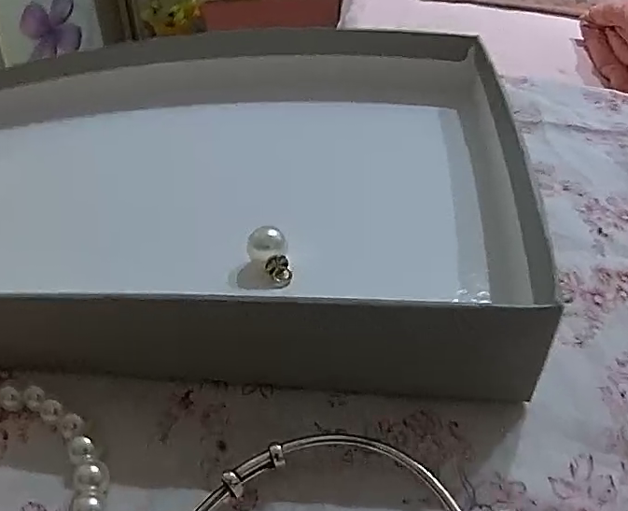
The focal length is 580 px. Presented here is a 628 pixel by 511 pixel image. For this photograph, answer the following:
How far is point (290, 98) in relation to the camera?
0.290m

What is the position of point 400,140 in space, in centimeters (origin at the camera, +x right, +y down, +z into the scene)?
(3.8, -5.2, 25.1)

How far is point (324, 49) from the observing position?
0.958 feet

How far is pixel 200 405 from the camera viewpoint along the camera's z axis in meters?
0.147

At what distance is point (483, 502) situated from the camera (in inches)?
4.73

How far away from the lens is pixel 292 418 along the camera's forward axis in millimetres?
143

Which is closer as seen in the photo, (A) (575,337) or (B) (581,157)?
(A) (575,337)

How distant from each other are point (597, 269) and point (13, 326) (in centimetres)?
18.5

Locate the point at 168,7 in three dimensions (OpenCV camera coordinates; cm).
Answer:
(-50.4, -89.9, 186.8)

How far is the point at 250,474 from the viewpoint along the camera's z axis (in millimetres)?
129

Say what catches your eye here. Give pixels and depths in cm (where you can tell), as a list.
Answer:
- pearl earring (268, 244): 18.1 cm
- white pearl bracelet (20, 501)

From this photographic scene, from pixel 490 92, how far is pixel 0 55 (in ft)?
5.125

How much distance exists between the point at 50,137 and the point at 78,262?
0.421ft

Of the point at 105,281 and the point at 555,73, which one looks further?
the point at 555,73

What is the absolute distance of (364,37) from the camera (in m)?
0.286

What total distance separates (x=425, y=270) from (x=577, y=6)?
1.621 metres

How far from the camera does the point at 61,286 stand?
7.55 inches

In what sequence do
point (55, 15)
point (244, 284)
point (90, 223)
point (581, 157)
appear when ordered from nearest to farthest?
point (244, 284) → point (90, 223) → point (581, 157) → point (55, 15)
